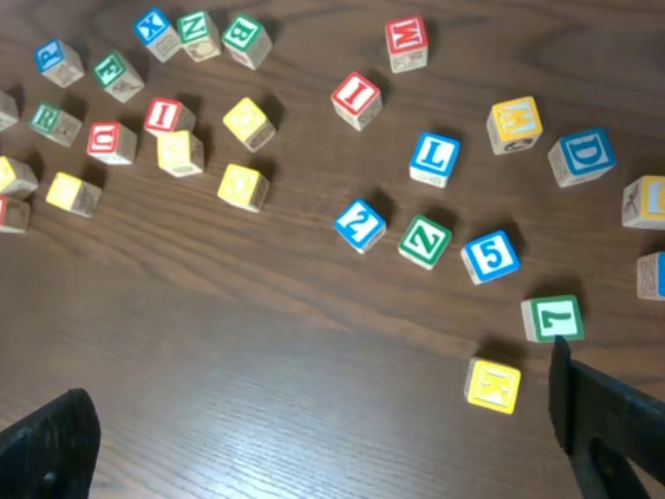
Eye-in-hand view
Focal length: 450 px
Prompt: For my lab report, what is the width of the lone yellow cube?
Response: 3.3 centimetres

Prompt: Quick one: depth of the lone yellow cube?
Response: 30.8 centimetres

